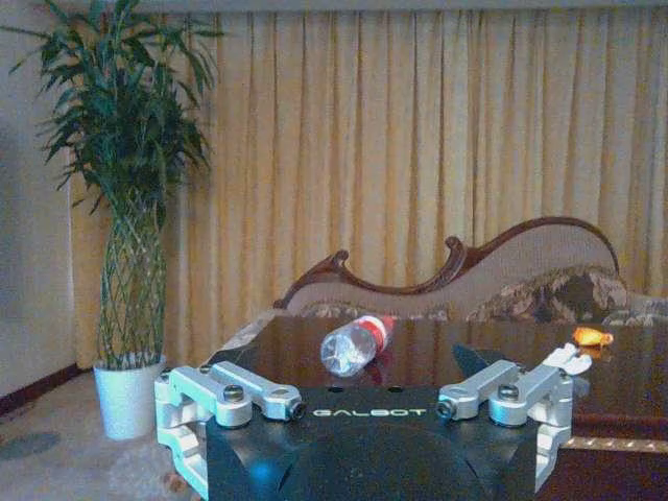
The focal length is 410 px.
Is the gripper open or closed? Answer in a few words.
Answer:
It is open.
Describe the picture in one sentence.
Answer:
A robot gripper faces a dark, shiny table with a clear plastic bottle, a small orange item and a white item on it, with a carved sofa, beige curtains and a tall potted plant behind.
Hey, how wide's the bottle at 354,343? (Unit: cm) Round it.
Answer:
7
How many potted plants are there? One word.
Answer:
One
